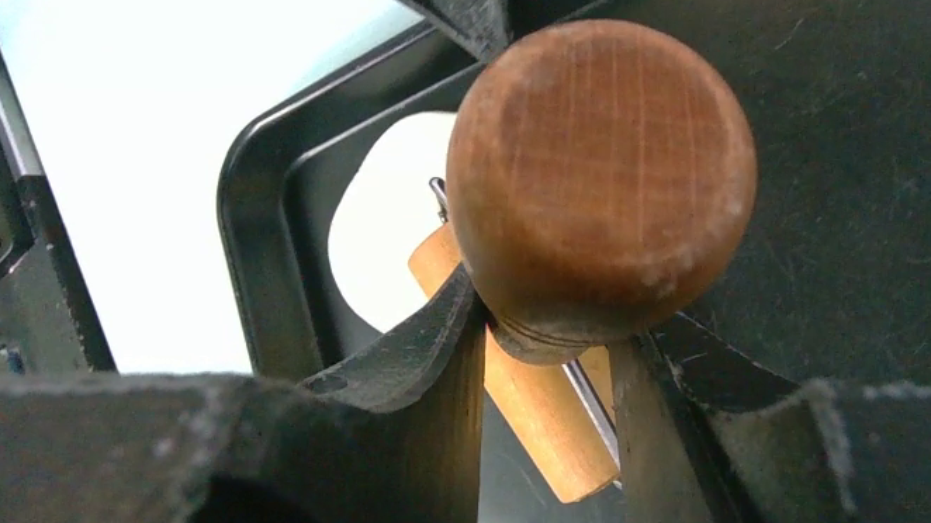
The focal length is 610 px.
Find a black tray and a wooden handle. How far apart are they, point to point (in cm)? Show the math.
Black tray: at (906, 0), depth ≈ 18.3 cm
Wooden handle: at (599, 163), depth ≈ 6.5 cm
Difference across the image ≈ 11.8 cm
Depth difference = 18.3 - 6.5 = 11.8 cm
Distance = √(difference across the image² + depth difference²) = √(11.8² + 11.8²) = 16.7 cm
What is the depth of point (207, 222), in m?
0.304
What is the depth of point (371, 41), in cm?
26.6
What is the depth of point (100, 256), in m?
0.339
